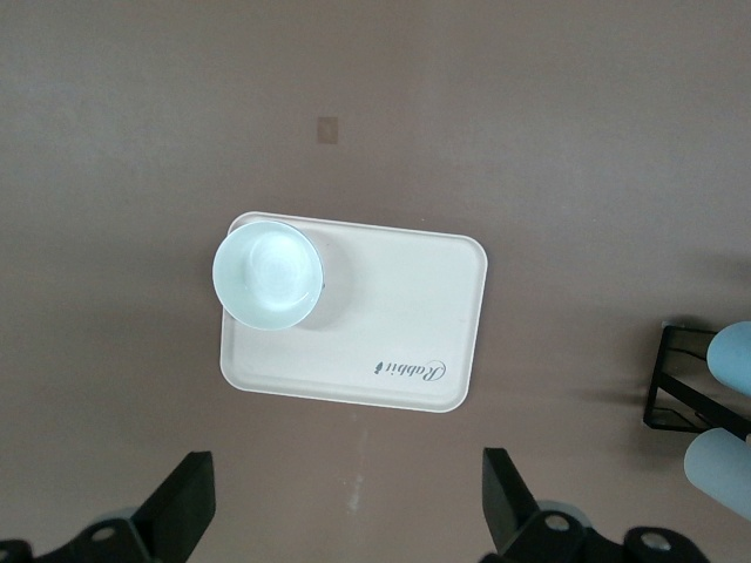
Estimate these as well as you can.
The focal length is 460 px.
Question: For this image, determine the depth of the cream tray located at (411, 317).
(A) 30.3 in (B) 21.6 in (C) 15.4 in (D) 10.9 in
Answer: B

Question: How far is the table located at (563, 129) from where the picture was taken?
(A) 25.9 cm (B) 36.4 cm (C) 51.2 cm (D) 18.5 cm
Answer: C

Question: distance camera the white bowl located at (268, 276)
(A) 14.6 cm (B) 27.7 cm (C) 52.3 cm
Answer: C

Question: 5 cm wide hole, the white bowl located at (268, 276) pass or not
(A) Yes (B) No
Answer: B

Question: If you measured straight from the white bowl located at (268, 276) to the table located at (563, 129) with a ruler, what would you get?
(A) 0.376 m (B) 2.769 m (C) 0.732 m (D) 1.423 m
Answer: A

